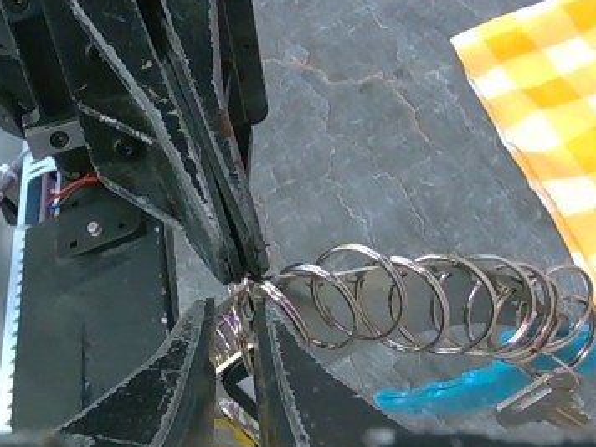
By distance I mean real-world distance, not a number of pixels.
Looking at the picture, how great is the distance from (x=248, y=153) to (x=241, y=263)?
0.07m

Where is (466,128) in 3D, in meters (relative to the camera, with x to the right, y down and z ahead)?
(0.104, -0.060, 0.419)

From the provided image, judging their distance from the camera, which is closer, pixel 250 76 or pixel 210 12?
pixel 210 12

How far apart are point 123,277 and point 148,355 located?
0.07m

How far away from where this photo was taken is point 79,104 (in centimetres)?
18.9

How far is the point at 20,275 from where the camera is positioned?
477 millimetres

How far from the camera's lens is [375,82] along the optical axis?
469mm

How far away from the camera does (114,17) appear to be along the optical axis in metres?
0.15

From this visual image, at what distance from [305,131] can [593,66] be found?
0.604 ft

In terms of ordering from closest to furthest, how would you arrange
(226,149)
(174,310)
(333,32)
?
(226,149), (174,310), (333,32)

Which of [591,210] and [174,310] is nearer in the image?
[591,210]

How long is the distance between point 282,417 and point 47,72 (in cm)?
15.2

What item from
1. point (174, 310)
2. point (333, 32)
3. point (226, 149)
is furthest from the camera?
point (333, 32)

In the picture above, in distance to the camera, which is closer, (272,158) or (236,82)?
(236,82)

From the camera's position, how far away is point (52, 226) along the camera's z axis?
1.612ft

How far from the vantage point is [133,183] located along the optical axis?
0.19 meters

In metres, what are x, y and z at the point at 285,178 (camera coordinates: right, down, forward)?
(-0.009, -0.031, 0.447)

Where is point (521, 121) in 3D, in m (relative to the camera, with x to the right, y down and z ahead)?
(0.132, -0.061, 0.402)

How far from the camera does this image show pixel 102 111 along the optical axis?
186 millimetres

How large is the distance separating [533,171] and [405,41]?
0.508ft

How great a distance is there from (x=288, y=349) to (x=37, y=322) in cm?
37.5

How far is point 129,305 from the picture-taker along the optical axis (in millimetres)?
426

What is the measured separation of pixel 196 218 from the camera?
0.486 ft
